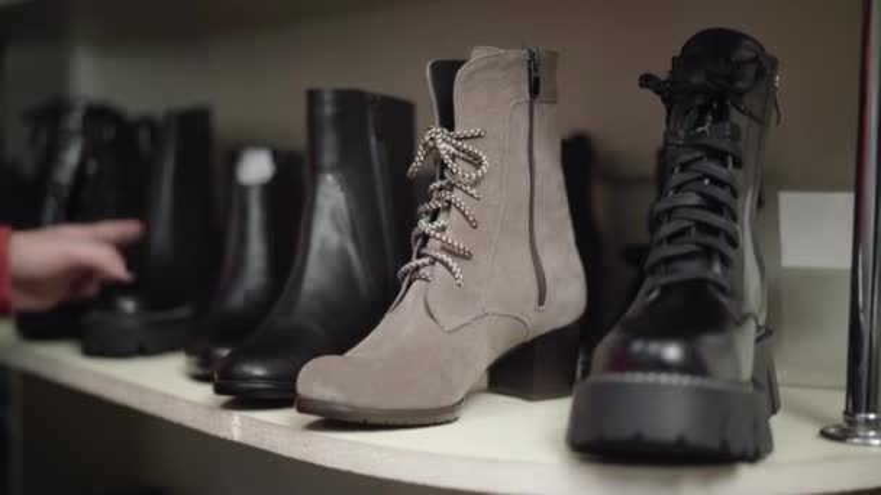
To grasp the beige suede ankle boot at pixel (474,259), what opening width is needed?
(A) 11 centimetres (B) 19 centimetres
(A)

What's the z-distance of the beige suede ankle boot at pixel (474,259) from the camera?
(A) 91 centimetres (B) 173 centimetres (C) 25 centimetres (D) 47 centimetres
(A)

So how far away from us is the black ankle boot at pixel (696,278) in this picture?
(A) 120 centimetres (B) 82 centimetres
(B)

